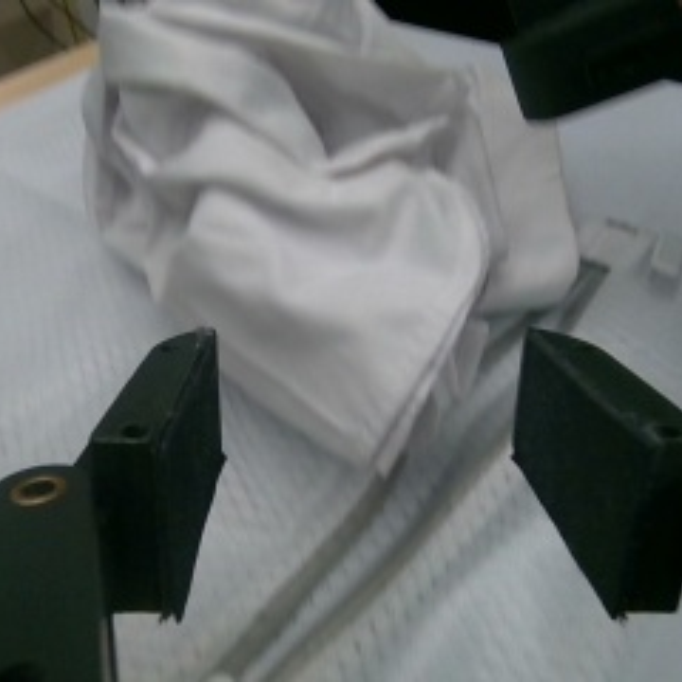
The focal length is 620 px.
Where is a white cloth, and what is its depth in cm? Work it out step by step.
Position in the image: (311, 223)
Edge pixels: (175, 310), (422, 63)
Span in the image = sqrt((422 - 175)^2 + (310 - 63)^2) = 349 px
True span ≈ 12.4 cm
Depth = focal length * true span / span in the image = 620 * 12.4 / 349 = 22.0 cm
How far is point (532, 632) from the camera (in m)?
0.17
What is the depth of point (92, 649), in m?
0.05
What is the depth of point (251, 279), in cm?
19.3
